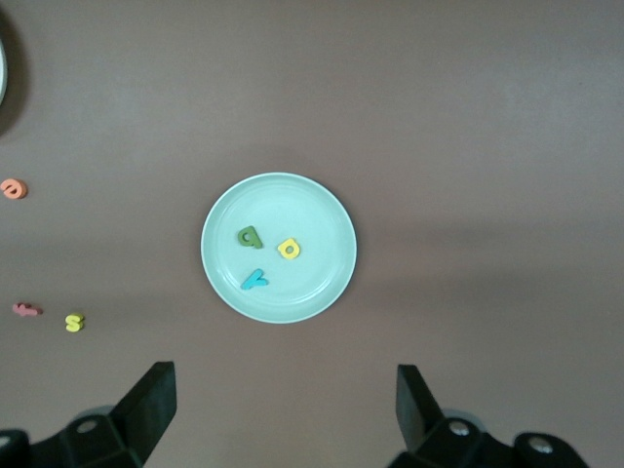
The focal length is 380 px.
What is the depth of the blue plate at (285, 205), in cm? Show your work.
Physical span: about 19.9 cm
Edge pixels: (201, 248), (356, 248)
Span in the image = 356 - 201 = 155 px
Depth = focal length * physical span / span in the image = 380 * 19.9 / 155 = 48.8 cm
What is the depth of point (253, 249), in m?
0.503
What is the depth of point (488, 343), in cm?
53.8
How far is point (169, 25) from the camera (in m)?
0.454
